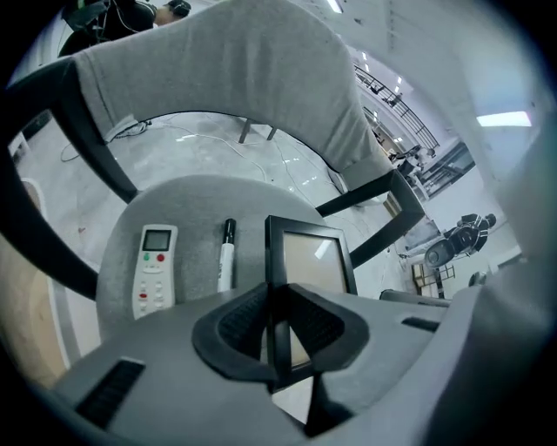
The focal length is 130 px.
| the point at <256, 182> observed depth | 0.28 m. |
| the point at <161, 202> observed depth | 0.16 m. |
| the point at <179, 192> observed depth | 0.18 m. |
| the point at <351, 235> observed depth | 1.16 m. |
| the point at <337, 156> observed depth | 0.27 m. |
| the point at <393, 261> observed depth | 1.51 m. |
